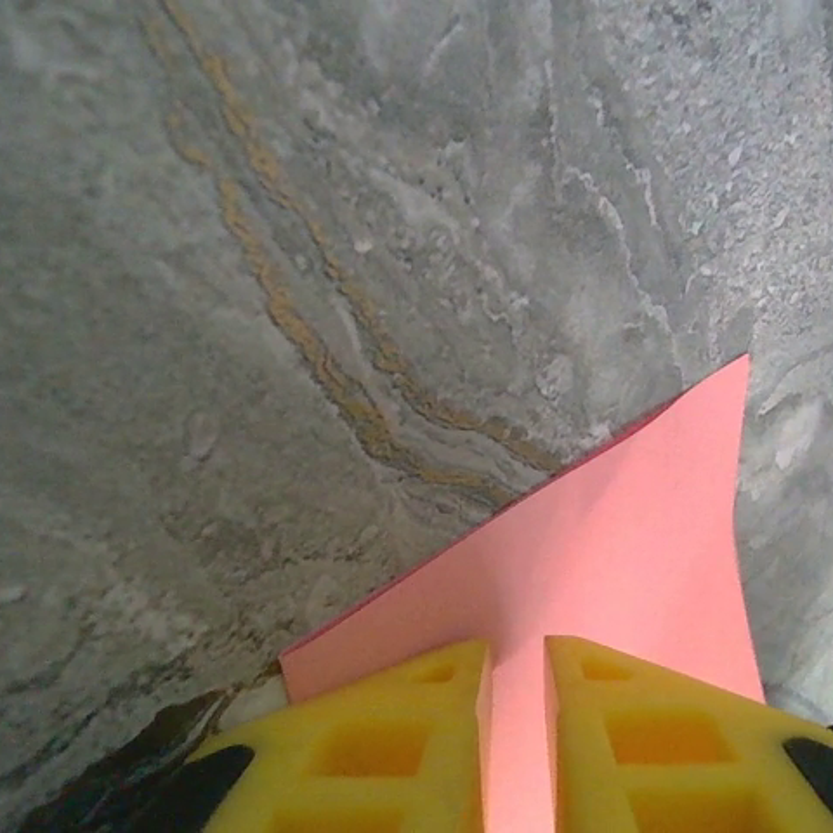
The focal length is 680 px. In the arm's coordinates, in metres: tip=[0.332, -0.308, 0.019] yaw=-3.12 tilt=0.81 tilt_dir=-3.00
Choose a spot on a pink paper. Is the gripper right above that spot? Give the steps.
Pink paper: at (616, 556)
Spot straight below the gripper: (493, 660)
Error right in the picture ≈ 0.029 m
Error up in the picture ≈ 0.004 m
Picture right, in the arm's axes = (cos(yaw), sin(yaw)) = (cos(-3.12), sin(-3.12)) = (-1.000, -0.022)
Picture up, in the arm's axes = (-sin(yaw), cos(yaw)) = (0.022, -1.000)
Move = error right · picture right + error up · picture up = 0.029 · (-1.000, -0.022) + 0.004 · (0.022, -1.000) = (-0.029, -0.005) m
Target = tip + move = (0.332, -0.308) + (-0.029, -0.005) = (0.303, -0.313) m
Distance to move = √((-0.029)² + (-0.005)²) = 0.029 m
Lined up (within 0.02 m)? 0.029 ≥ 0.02, so no
